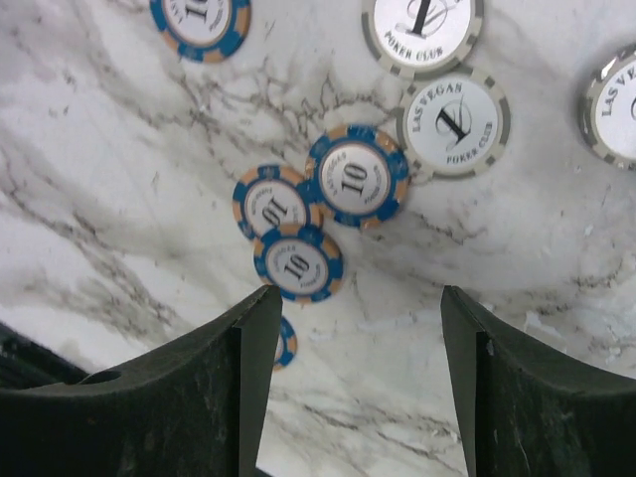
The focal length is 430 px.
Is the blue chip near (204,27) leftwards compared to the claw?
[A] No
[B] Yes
B
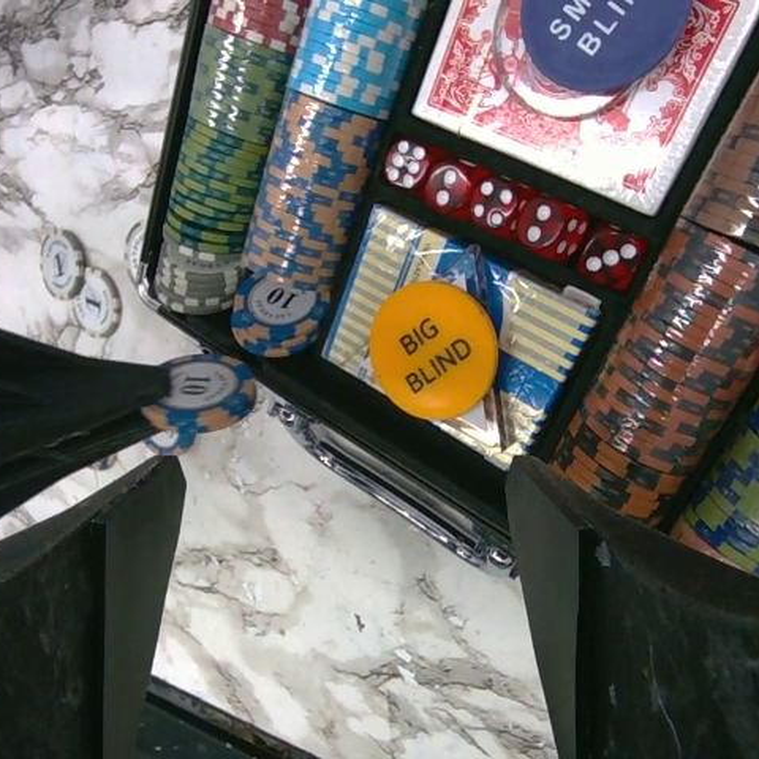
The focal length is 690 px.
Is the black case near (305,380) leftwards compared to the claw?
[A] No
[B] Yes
B
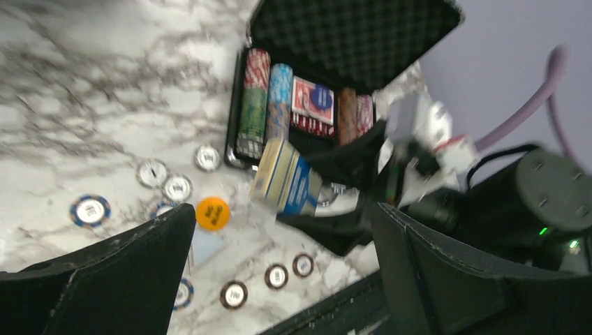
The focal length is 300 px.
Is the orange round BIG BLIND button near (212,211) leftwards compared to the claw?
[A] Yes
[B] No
A
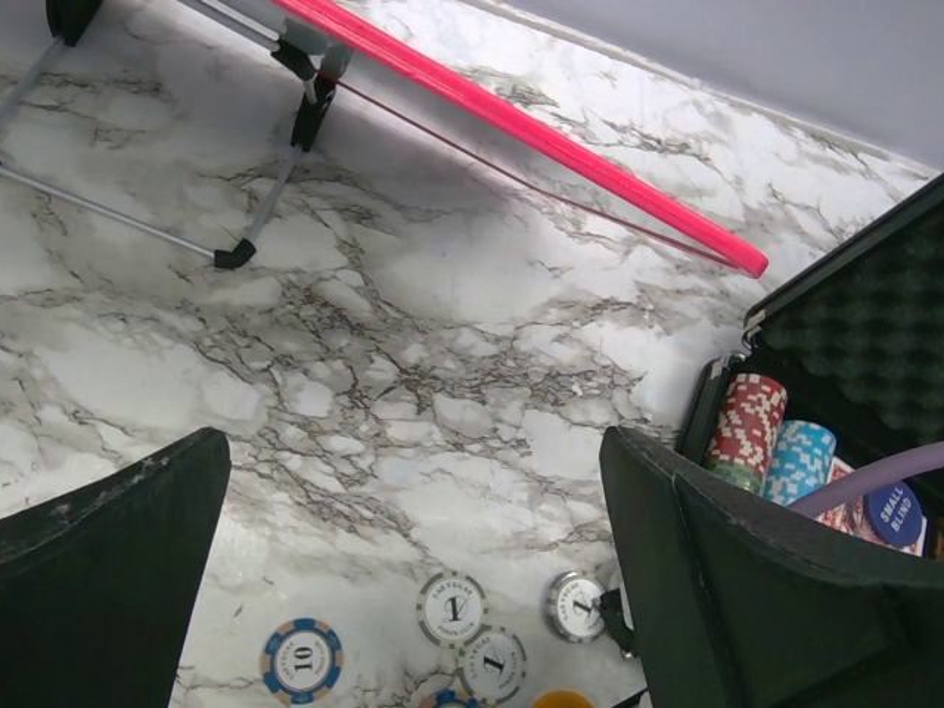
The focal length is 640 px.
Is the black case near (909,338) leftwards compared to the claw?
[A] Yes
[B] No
B
